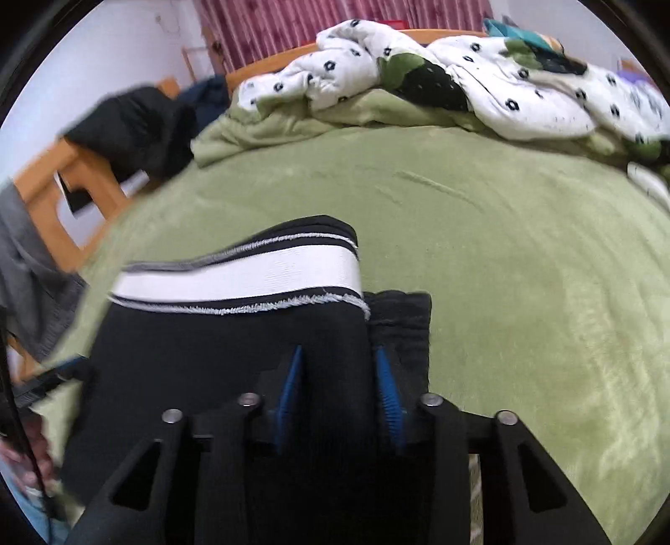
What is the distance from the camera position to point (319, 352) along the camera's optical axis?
117 millimetres

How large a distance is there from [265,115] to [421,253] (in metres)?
0.537

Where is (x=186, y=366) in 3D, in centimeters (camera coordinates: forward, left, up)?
(13.6, 9.6, -5.0)

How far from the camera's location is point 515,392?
0.410 feet

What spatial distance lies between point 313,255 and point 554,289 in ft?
0.641

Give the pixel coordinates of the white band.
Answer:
(251, 273)

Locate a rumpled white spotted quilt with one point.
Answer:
(481, 71)

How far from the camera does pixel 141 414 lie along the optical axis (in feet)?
0.397

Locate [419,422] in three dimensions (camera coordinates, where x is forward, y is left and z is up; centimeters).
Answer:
(7.0, -2.5, -4.3)

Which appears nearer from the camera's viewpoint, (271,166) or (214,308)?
(214,308)

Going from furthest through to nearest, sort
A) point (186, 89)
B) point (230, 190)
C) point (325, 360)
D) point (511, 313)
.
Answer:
1. point (186, 89)
2. point (230, 190)
3. point (511, 313)
4. point (325, 360)

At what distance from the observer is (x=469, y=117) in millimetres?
385

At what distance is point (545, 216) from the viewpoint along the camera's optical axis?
0.702 feet

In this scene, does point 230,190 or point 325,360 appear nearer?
point 325,360

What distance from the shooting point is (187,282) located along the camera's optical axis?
0.175m

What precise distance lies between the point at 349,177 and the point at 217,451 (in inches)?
13.61

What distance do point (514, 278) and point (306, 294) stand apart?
16.8 cm

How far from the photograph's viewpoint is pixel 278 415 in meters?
0.072

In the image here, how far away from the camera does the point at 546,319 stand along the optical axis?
0.485 feet
